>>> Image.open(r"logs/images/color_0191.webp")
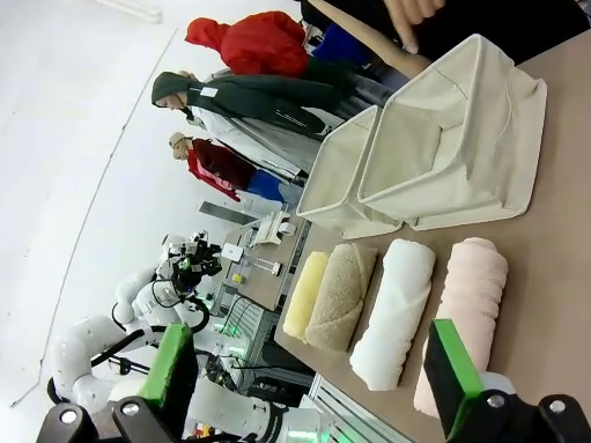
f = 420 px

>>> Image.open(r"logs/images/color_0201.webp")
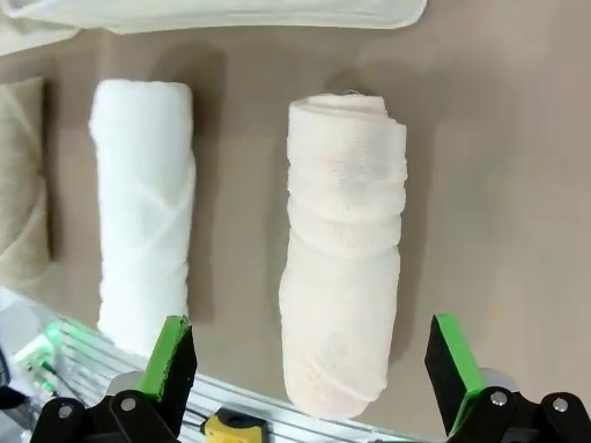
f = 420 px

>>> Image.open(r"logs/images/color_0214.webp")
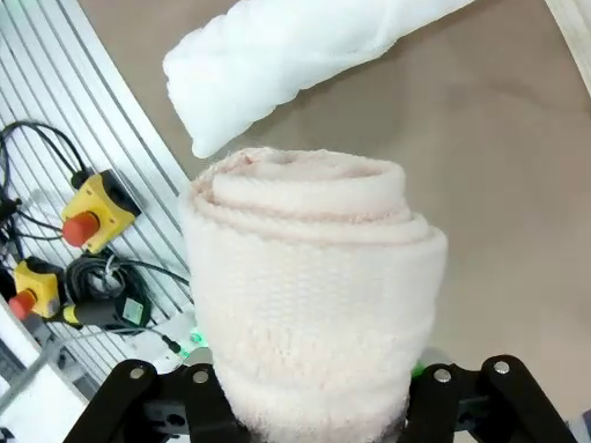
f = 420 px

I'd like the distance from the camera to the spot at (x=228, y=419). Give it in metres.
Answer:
0.09
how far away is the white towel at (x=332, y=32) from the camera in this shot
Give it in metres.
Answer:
0.23
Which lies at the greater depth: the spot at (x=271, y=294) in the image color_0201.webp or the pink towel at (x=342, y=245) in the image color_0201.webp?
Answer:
spot at (x=271, y=294) in the image color_0201.webp
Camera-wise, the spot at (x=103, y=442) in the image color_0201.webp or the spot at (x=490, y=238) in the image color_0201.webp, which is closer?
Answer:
spot at (x=103, y=442) in the image color_0201.webp
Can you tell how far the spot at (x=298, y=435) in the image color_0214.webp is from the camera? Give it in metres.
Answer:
0.09
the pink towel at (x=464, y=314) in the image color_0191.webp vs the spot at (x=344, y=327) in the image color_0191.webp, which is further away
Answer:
spot at (x=344, y=327) in the image color_0191.webp
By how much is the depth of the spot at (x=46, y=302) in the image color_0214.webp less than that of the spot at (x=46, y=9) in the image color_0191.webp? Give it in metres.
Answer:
3.84
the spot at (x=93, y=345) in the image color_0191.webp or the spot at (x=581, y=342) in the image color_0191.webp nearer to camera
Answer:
spot at (x=581, y=342) in the image color_0191.webp
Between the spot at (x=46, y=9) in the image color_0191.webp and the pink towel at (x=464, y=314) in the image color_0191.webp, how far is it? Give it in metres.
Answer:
6.07
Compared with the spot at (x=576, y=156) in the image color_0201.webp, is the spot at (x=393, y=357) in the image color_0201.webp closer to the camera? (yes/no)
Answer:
No
